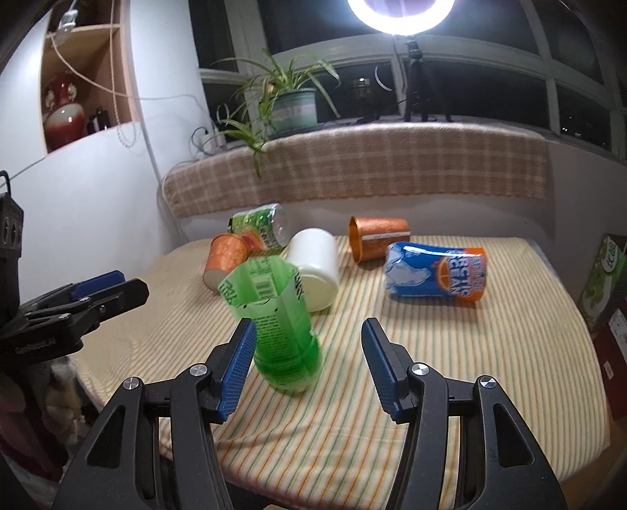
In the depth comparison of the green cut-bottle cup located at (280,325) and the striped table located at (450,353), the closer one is the green cut-bottle cup.
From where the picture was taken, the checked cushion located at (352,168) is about 0.419 metres away.
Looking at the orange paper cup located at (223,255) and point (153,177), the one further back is point (153,177).
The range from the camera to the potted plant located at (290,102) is 0.483 metres.
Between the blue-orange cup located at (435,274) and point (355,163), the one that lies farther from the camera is point (355,163).
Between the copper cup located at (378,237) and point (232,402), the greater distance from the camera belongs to the copper cup located at (378,237).
